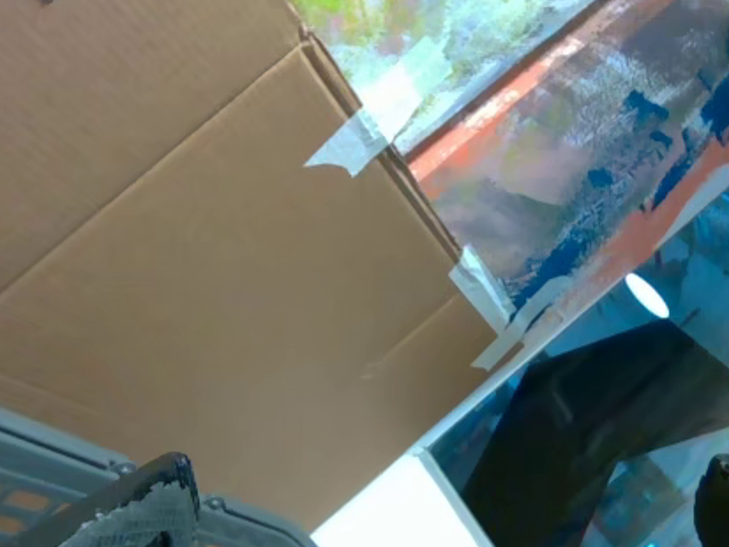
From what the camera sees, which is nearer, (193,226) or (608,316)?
(193,226)

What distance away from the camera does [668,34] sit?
0.633 metres

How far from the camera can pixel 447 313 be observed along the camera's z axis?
740 millimetres

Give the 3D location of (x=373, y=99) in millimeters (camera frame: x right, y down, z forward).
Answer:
(10, -157, 525)

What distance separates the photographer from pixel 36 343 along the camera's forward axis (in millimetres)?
515

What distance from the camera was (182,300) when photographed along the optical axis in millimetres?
555

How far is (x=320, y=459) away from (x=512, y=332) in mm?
330

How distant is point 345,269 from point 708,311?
300.6 centimetres

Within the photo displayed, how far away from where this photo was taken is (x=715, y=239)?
8.728ft

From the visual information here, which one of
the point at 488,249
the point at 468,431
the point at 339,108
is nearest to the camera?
the point at 339,108

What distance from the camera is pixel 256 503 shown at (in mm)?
795

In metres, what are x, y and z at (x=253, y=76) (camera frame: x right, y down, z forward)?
(-0.084, -0.153, 0.464)

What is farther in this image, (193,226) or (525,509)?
(525,509)

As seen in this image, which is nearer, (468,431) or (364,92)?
(364,92)

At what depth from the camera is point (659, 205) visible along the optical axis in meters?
0.823

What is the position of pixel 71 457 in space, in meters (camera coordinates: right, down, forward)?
(-0.203, 0.130, 0.428)

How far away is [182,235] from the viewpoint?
517 mm

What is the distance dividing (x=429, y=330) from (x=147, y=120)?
16.86 inches

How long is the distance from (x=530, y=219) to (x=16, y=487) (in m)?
0.577

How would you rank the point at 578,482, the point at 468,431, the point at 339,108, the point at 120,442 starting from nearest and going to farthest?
the point at 339,108, the point at 120,442, the point at 578,482, the point at 468,431

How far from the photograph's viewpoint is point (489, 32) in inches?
21.13

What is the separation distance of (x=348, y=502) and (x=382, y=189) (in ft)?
1.802

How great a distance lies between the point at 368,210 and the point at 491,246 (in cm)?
20.0
